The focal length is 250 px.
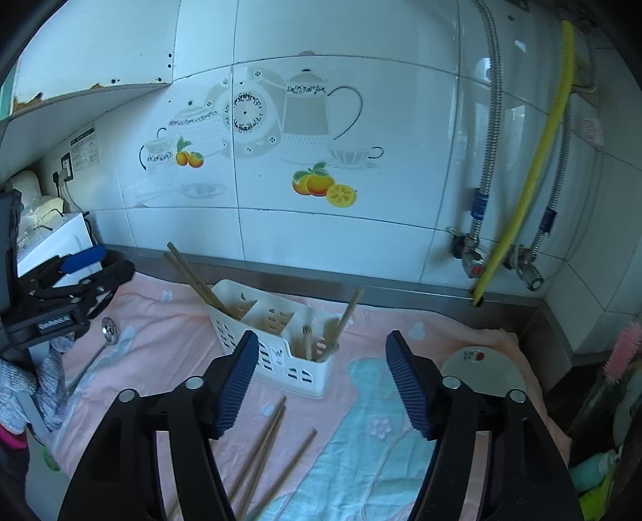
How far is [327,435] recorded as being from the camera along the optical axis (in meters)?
0.306

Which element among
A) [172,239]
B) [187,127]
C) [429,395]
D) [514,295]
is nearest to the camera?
[429,395]

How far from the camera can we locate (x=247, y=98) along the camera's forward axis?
11.43 inches

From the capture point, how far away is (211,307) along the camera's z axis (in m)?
0.321

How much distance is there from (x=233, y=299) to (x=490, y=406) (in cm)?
37.1

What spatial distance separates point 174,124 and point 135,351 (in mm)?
442

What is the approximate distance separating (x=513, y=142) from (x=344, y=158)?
0.893 ft

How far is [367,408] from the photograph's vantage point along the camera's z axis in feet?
1.130

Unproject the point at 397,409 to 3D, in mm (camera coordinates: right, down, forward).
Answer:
(125, 220, 340)

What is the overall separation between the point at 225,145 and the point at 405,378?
39.7 centimetres

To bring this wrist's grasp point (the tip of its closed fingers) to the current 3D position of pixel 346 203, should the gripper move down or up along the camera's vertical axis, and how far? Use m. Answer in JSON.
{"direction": "up", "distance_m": 0.143}

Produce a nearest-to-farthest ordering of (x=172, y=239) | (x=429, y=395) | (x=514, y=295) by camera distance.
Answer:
1. (x=429, y=395)
2. (x=514, y=295)
3. (x=172, y=239)

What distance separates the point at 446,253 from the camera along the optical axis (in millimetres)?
382

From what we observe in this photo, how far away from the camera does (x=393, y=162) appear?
12.50 inches

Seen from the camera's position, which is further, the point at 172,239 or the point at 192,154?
the point at 172,239

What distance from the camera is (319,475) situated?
0.254 meters

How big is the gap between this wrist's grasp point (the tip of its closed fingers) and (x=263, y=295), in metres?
0.241

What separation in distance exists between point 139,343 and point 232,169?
15.52 inches

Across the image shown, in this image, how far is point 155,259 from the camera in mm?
483

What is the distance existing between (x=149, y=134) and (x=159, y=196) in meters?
0.135

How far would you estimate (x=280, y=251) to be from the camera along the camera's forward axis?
44.0 cm

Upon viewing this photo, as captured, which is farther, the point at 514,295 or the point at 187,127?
the point at 514,295

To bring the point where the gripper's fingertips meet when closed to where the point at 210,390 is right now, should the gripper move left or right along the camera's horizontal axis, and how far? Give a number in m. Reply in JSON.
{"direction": "left", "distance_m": 0.040}

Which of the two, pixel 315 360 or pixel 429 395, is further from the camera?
pixel 315 360

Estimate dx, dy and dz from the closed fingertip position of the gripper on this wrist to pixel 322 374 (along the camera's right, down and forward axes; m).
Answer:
(0.001, 0.104, 0.190)

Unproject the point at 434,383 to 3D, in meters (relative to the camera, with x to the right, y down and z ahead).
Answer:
(0.043, 0.042, 0.080)

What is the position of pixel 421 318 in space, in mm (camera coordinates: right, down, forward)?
(187, 85, 426)
